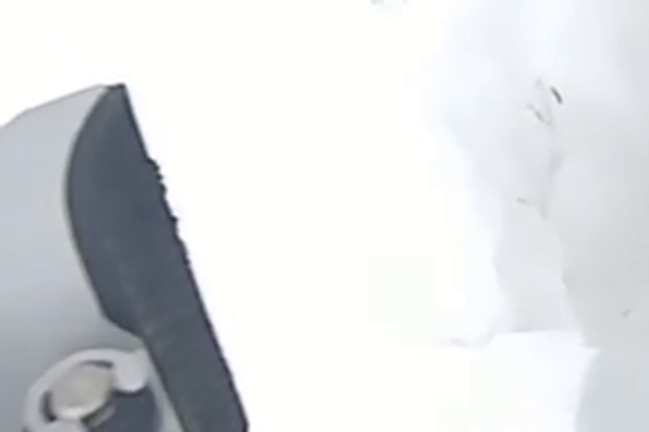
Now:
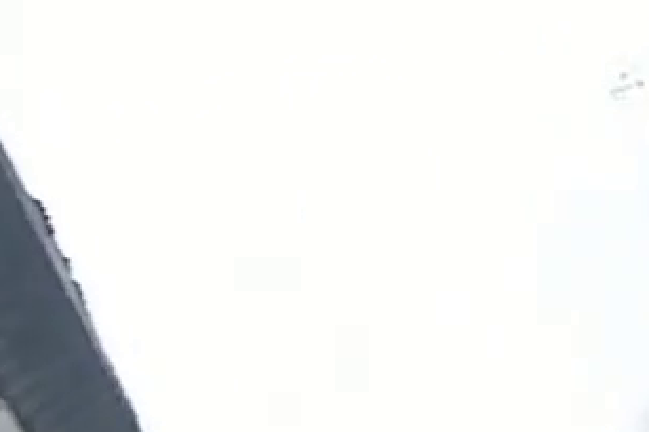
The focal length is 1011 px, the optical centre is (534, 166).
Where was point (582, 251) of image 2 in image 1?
[354, 153]
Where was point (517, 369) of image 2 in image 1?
[304, 277]
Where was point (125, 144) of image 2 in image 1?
out of view
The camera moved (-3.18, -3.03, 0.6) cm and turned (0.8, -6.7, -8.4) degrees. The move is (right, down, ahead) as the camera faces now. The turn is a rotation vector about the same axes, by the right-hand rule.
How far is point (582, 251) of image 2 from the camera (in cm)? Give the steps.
Match in image 1: (354, 153)
Lens distortion: small
Corrected for the turn = (354, 153) rotated by (-0.8, 6.7, 8.4) degrees = (476, 150)
Shift in x = 476 - 582 = -106 px
Pixels from centre = 476 - 534 = -58 px
Depth = (focal length * move right - pixels from centre * move ahead) / shift = (1011 * (-3.18) - (-58) * 0.6) / (-106) = (-3214.98 - (-34.8)) / (-106) = -3180.18 / (-106) = 30.0 cm
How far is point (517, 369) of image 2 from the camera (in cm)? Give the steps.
Match in image 1: (304, 277)
Lens distortion: small
Corrected for the turn = (304, 277) rotated by (-0.8, 6.7, 8.4) degrees = (411, 263)
Shift in x = 411 - 517 = -106 px
Pixels from centre = 411 - 534 = -123 px
Depth = (focal length * move right - pixels from centre * move ahead) / shift = (1011 * (-3.18) - (-123) * 0.6) / (-106) = (-3214.98 - (-73.8)) / (-106) = -3141.18 / (-106) = 29.6 cm
